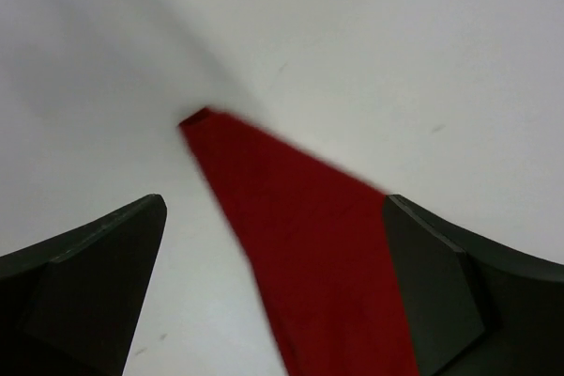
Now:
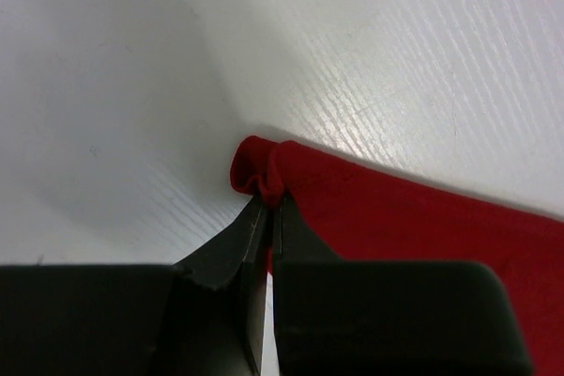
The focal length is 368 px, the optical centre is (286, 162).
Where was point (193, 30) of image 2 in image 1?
[161, 134]
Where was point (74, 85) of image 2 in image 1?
[106, 165]
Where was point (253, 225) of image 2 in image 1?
on the gripper
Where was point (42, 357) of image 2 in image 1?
on the gripper
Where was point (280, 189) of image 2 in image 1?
moved
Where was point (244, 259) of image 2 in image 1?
on the gripper
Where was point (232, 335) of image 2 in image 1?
on the gripper
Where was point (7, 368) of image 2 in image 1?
on the gripper
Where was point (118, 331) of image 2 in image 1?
on the gripper
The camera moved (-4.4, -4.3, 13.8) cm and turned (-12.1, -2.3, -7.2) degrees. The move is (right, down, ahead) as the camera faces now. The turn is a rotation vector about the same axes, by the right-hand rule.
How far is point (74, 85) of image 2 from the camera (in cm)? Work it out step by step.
Same point in image 1: (106, 165)
Lens distortion: small
With the camera's turn undone = (106, 165) rotated by (12.1, 2.3, 7.2) degrees = (125, 65)
Parallax in x = 125 − 74 = 51 px
Pixels from centre = 125 − 286 = -161 px
Depth = (focal length × move right − pixels from centre × move ahead) ÷ parallax = (368 × (-4.4) − (-161) × 13.8) ÷ 51 = (-1619.2 − (-2221.8)) ÷ 51 = 602.6 ÷ 51 = 11.8 cm
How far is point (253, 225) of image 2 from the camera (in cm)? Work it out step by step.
Same point in image 1: it moves with the camera, so can't triangulate
Depth by eye ≈ 10.9 cm
